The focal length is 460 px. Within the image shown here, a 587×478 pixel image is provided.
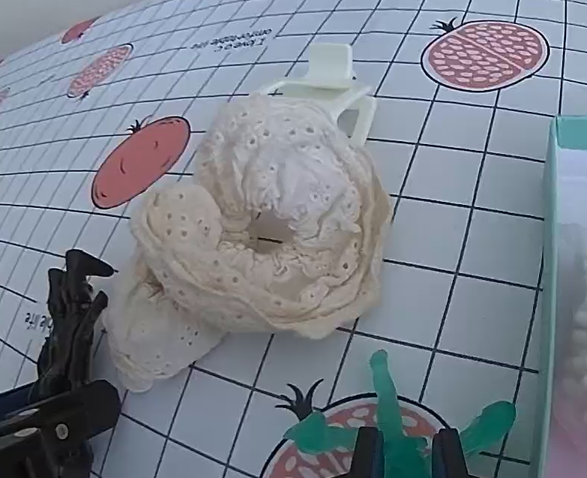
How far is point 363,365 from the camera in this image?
148 mm

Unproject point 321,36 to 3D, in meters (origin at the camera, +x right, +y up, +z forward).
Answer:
(0.012, 0.125, 0.266)

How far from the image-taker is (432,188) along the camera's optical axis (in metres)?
0.176

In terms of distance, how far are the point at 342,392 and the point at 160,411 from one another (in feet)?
0.246

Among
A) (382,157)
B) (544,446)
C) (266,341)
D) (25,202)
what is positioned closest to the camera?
(544,446)

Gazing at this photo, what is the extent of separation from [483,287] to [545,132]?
0.265 ft

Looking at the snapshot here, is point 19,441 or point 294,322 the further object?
point 294,322

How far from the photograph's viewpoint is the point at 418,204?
17.4cm

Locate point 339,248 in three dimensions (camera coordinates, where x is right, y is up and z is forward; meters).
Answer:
(0.016, -0.003, 0.160)

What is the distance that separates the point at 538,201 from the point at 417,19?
150 millimetres

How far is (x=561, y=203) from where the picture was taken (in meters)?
0.145

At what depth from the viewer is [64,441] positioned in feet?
0.434

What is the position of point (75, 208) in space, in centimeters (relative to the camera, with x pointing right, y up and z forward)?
(-13.7, 2.3, 26.5)

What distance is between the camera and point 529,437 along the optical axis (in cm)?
11.5

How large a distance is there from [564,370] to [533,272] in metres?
0.049

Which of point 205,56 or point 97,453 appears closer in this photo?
point 97,453

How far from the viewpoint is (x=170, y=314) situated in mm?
157

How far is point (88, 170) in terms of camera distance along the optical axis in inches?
11.13

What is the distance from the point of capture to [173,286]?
0.144 metres

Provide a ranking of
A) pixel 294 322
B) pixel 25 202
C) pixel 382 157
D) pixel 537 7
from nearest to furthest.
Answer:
pixel 294 322 < pixel 382 157 < pixel 537 7 < pixel 25 202

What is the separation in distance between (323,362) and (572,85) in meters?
0.171

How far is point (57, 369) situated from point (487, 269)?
0.552 feet

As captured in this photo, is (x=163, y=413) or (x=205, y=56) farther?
(x=205, y=56)
